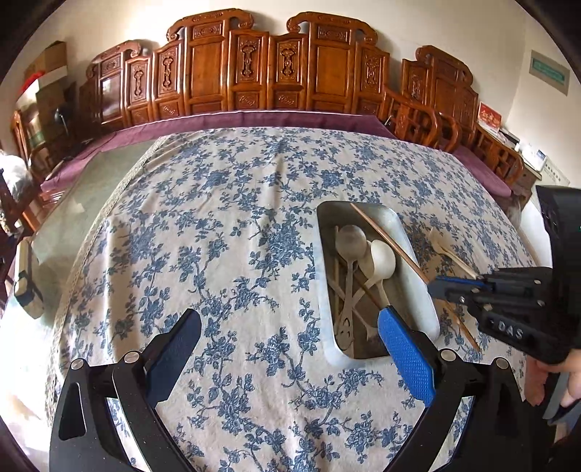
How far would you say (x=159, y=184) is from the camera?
40.0 cm

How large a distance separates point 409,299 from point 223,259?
25.2cm

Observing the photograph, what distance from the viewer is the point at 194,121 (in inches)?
36.88

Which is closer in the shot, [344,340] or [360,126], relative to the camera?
[344,340]

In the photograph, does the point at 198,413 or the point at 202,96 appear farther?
the point at 202,96

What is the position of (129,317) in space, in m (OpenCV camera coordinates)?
(-0.208, 0.092, 0.224)

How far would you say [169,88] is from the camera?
36.24 inches

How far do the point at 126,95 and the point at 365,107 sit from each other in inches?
59.42

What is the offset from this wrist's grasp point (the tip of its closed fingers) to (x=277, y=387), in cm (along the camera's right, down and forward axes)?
(-1.2, 10.9, 6.6)

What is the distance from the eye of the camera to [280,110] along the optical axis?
42.16 inches

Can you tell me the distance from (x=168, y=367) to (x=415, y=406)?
0.847 ft

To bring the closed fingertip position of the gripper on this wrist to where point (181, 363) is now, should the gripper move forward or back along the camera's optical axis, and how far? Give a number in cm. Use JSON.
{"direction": "back", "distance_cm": 5.0}

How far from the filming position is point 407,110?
2.702 feet

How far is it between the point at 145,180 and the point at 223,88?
0.932 m

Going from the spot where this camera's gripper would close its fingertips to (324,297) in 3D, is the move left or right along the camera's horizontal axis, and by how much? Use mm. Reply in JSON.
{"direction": "right", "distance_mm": 35}

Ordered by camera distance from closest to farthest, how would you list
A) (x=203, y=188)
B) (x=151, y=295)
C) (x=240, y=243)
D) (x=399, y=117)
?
(x=151, y=295)
(x=240, y=243)
(x=203, y=188)
(x=399, y=117)

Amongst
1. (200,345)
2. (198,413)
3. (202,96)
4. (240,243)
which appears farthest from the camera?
(202,96)

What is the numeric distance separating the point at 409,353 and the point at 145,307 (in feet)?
0.945

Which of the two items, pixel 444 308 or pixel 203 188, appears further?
pixel 203 188

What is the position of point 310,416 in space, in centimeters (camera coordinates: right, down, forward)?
(2.0, 17.0, 17.7)

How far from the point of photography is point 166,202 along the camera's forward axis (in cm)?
36.6

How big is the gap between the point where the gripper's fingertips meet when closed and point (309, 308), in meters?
0.135

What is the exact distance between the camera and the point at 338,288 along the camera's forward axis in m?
0.272

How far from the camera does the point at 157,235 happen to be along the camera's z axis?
312 millimetres

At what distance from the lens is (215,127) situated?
0.879m

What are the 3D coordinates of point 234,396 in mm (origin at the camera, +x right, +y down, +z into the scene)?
(-57, 153, 186)

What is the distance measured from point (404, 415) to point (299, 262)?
240 millimetres
